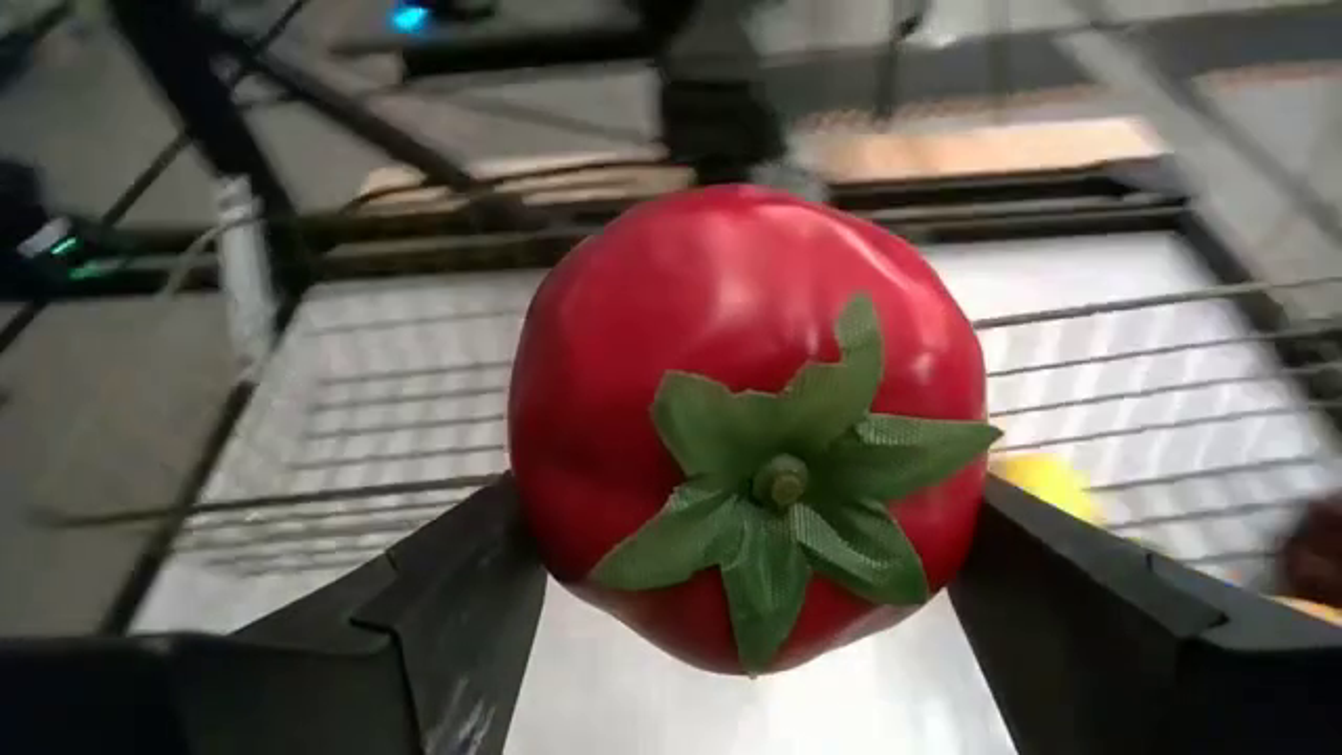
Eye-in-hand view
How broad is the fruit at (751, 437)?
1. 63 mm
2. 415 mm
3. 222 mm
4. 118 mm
1
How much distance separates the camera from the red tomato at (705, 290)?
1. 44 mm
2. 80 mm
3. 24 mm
2
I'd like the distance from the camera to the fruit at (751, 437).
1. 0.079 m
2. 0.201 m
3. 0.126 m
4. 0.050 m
1
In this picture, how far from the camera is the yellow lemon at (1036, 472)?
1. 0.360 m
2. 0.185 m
1
